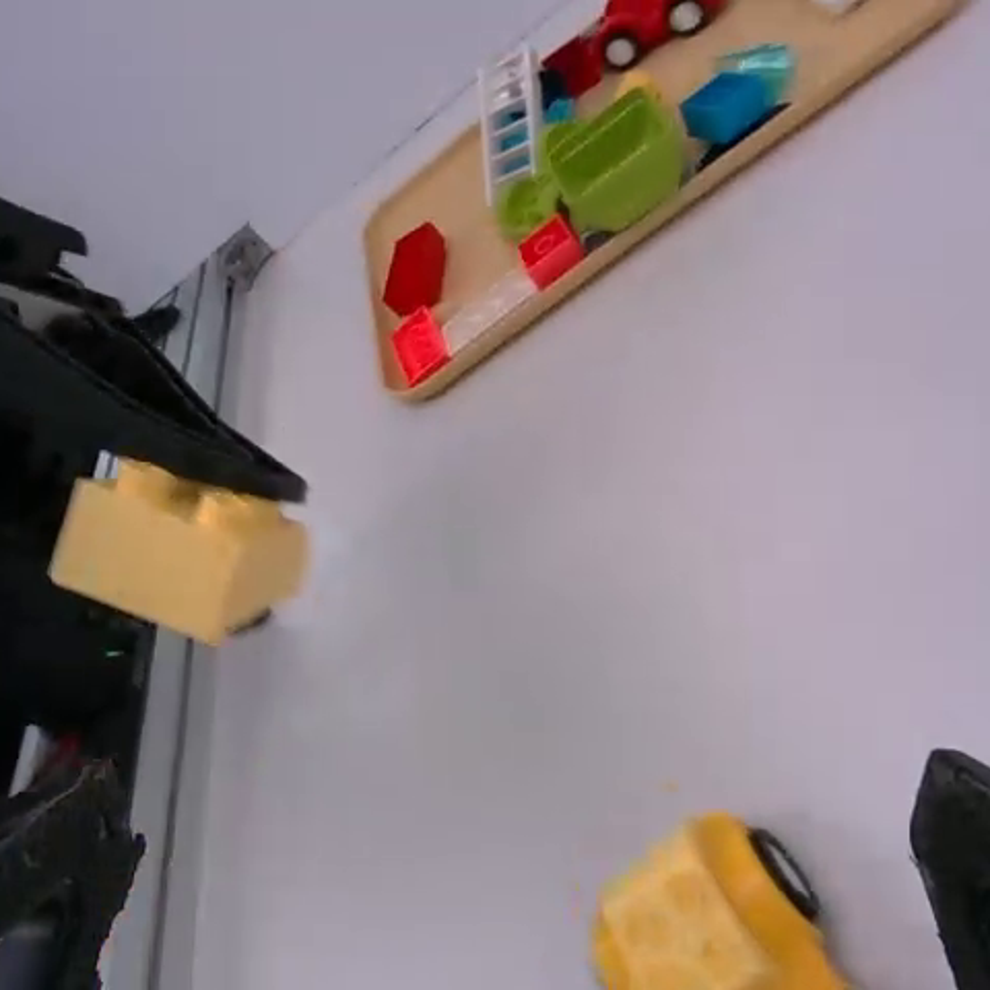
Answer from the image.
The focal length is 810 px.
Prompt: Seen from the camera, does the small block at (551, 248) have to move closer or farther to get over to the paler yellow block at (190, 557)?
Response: closer

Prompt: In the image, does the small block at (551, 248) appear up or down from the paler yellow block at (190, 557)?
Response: up

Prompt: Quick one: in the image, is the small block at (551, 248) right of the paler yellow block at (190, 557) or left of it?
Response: right

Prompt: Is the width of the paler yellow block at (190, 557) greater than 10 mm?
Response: yes

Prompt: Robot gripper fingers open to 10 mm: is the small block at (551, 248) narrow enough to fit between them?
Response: no

